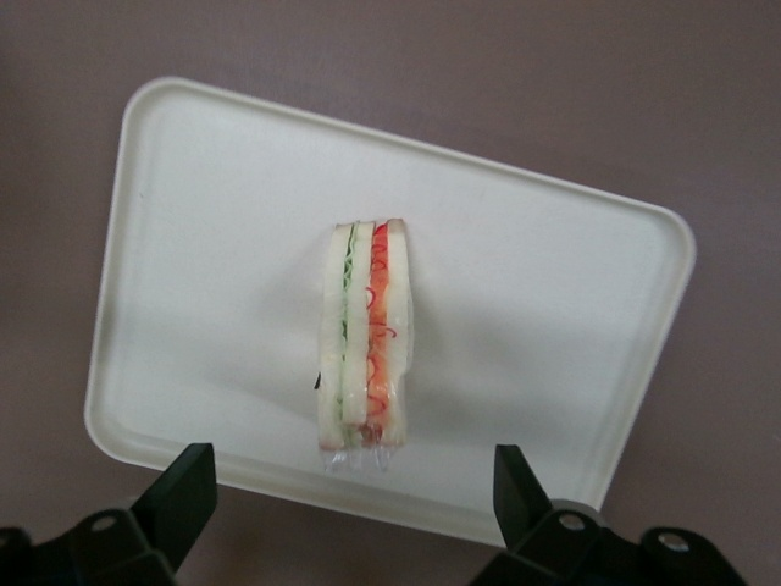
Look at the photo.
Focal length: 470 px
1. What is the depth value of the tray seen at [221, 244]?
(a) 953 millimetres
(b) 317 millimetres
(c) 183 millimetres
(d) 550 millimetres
(b)
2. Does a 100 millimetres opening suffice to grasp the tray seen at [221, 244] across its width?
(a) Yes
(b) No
(b)
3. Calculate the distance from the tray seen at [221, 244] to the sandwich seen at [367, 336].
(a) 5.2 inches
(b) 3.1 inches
(a)
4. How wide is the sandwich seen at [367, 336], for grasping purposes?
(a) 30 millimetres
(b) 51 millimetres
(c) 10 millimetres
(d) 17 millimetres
(b)
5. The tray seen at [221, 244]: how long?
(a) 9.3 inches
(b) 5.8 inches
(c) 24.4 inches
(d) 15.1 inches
(d)
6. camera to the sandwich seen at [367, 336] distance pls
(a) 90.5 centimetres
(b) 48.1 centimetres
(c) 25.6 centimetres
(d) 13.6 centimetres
(c)
